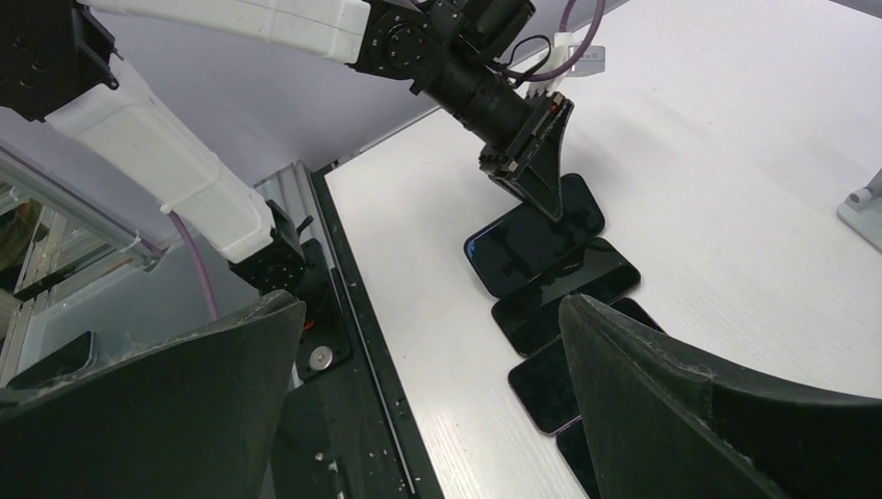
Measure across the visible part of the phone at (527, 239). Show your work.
Real size ≈ 15.8 cm
Opposite edges: (476, 273), (593, 197)
Apparent size = √((593 - 476)² + (273 - 197)²) = 140 px
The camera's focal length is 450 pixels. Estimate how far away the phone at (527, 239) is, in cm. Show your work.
Distance = focal length · real size / apparent size = 450 · 15.8 / 140 = 50.8 cm
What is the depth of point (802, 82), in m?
0.515
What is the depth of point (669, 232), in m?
0.468
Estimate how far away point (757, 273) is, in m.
0.415
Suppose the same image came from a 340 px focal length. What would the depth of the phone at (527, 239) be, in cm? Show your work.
Distance = focal length · real size / apparent size = 340 · 15.8 / 140 = 38.4 cm
